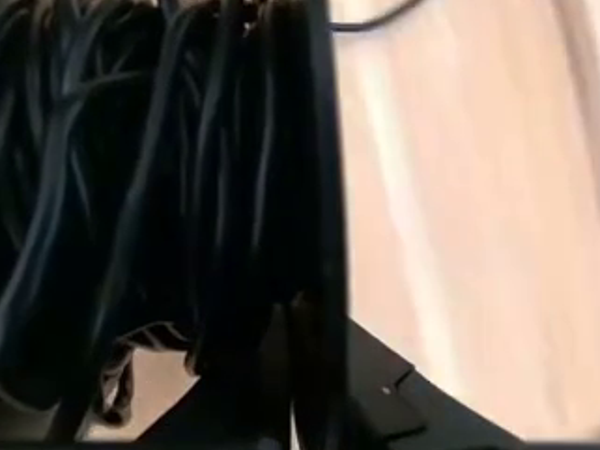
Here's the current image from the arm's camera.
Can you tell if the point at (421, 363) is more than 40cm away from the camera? No.
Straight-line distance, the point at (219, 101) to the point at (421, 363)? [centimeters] Estimated: 11.3cm.
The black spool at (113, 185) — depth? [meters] Roughly 0.089m from the viewpoint.
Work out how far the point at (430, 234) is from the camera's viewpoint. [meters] Estimated at 0.176m.
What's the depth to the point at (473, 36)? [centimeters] The point at (473, 36) sits about 18.6cm away.
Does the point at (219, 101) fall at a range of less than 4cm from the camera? No.
